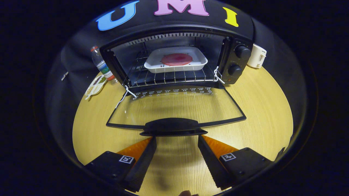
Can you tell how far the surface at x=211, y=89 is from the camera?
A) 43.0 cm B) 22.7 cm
B) 22.7 cm

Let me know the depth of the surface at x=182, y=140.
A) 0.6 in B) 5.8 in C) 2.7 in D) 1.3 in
B) 5.8 in

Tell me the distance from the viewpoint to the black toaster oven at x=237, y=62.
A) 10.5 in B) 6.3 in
B) 6.3 in

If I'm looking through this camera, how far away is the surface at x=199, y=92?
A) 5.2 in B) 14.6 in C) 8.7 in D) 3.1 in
C) 8.7 in

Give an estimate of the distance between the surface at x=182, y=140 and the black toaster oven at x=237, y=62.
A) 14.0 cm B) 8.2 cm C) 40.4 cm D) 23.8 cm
D) 23.8 cm

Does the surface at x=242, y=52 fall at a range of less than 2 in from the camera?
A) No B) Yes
A) No

